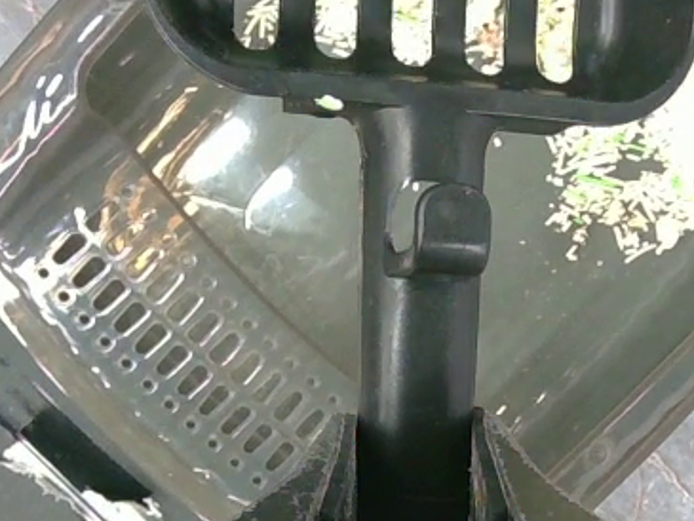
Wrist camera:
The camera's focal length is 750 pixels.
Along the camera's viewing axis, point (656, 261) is 334 millimetres out.
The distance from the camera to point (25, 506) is 324 millimetres.
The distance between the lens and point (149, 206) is 267 millimetres.
